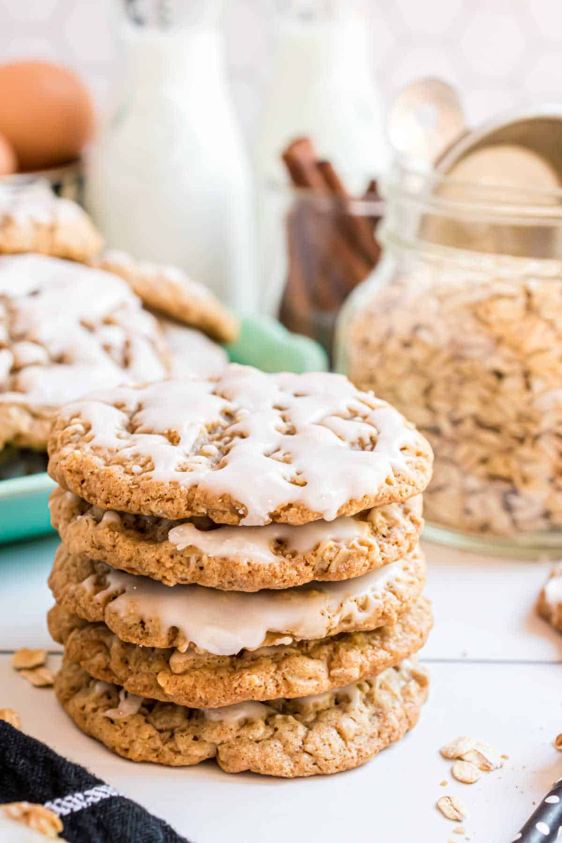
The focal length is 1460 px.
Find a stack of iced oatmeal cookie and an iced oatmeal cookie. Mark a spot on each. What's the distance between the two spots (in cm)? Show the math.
Stack of iced oatmeal cookie: pixel (241, 572), depth: about 29.9 cm
Iced oatmeal cookie: pixel (238, 449), depth: about 31.7 cm
Difference in the image plane: about 2.5 cm
Depth difference = 31.7 - 29.9 = 1.8 cm
Distance = sqrt(difference in the image plane^2 + depth difference^2) = sqrt(2.5^2 + 1.8^2) = 3.1 cm
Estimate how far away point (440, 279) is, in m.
0.426
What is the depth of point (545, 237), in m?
0.408
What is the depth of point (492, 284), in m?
0.412
